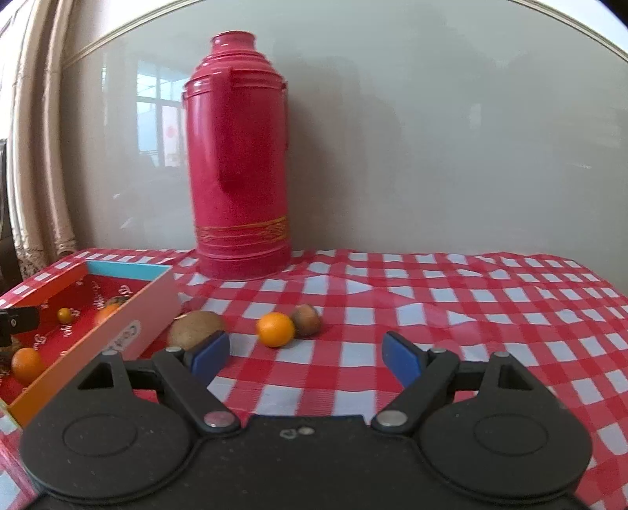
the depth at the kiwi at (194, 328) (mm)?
227
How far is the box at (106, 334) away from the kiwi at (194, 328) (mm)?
79
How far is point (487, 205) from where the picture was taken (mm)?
440
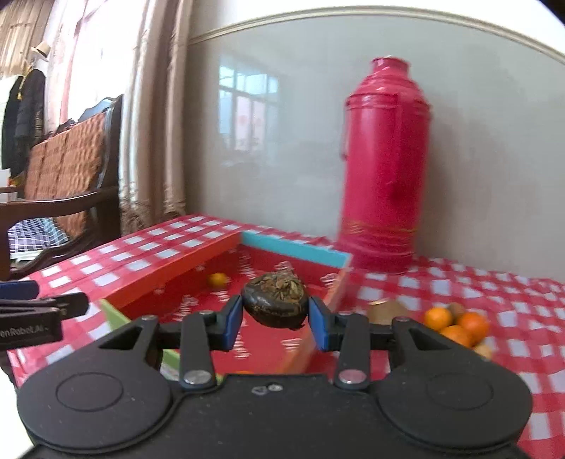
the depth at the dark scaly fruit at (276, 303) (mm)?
116
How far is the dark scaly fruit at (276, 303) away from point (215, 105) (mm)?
672
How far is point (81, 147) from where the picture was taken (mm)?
762
